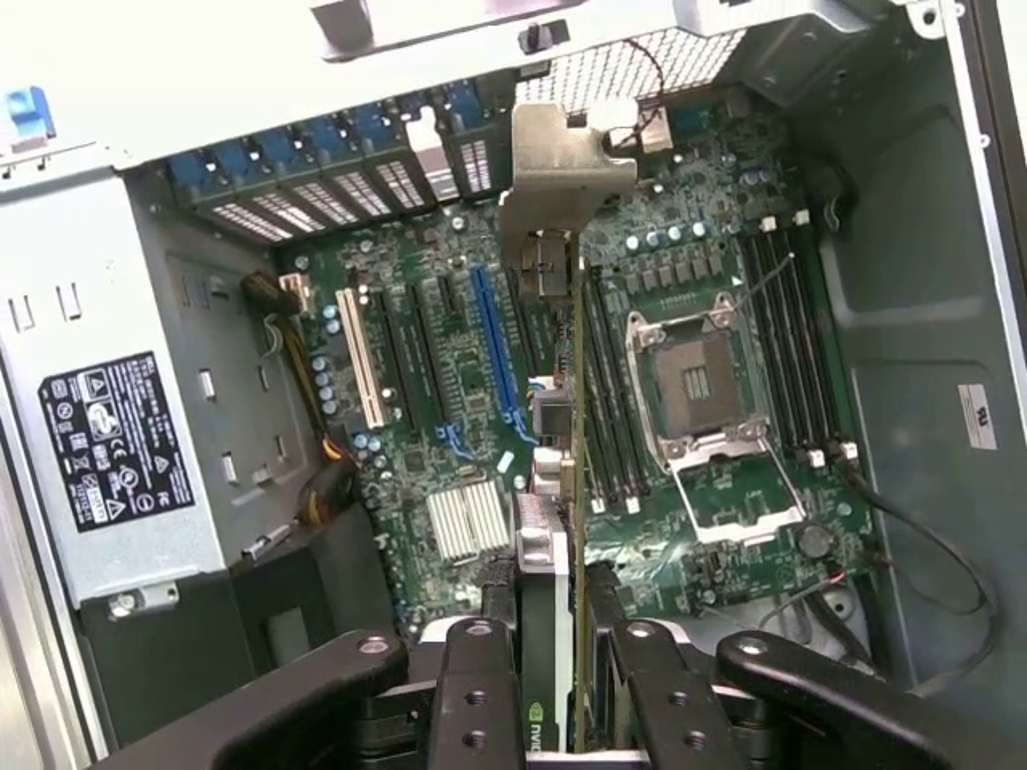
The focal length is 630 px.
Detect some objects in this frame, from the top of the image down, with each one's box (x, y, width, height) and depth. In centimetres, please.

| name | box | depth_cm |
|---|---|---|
| green motherboard | [279, 104, 592, 531] | 38.8 |
| black RAM slot | [785, 228, 56, 210] | 38.4 |
| black RAM slot | [772, 233, 62, 211] | 38.9 |
| black RAM slot | [756, 234, 61, 212] | 38.9 |
| black RAM slot | [740, 237, 59, 211] | 38.9 |
| blue PCIe slot | [472, 265, 46, 159] | 38.2 |
| black RAM slot | [504, 270, 45, 105] | 38.8 |
| black RAM slot | [584, 273, 66, 223] | 39.0 |
| black RAM slot | [406, 284, 47, 140] | 38.6 |
| black RAM slot | [375, 292, 45, 140] | 39.0 |
| black RAM slot | [586, 345, 37, 157] | 39.2 |
| black cable | [839, 464, 166, 232] | 31.8 |
| silver heatsink | [427, 481, 83, 80] | 39.2 |
| black cable | [806, 592, 69, 77] | 41.1 |

